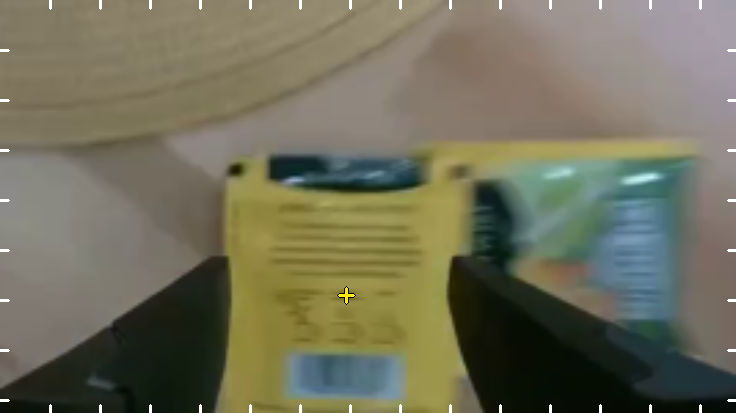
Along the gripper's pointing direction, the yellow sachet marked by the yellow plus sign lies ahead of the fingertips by 1.2 inches.
